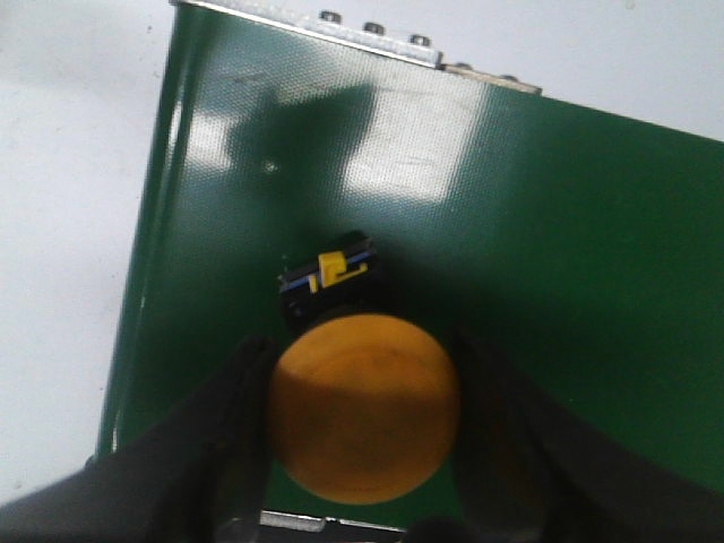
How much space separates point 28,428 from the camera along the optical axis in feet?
0.809

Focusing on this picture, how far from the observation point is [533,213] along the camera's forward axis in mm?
175

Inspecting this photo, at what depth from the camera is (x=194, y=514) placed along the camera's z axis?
0.225 ft

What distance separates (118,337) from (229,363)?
0.087 meters

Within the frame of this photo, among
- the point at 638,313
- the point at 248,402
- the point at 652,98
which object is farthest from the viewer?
the point at 652,98

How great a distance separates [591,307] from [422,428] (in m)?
0.098

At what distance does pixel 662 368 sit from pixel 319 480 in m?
0.134

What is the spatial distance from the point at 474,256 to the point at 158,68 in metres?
0.148

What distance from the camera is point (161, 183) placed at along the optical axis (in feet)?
0.549

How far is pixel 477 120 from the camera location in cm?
16.8

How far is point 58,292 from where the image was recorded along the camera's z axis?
0.237 m

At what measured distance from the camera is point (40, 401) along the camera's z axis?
0.803 feet

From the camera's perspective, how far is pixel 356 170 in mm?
169

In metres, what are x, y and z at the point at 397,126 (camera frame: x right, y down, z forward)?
(0.010, -0.036, 0.167)

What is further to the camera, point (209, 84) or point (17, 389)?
point (17, 389)

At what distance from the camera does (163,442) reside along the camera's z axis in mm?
77

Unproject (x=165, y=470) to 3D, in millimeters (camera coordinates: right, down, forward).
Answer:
(-24, 28, 69)

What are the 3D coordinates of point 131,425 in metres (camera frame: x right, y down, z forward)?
(-0.074, 0.057, 0.179)

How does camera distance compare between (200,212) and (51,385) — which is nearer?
(200,212)

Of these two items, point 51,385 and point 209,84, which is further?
point 51,385

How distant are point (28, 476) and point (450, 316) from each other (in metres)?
0.208

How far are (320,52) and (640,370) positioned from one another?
145 millimetres

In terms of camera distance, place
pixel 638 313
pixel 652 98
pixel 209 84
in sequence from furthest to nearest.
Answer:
pixel 652 98, pixel 638 313, pixel 209 84
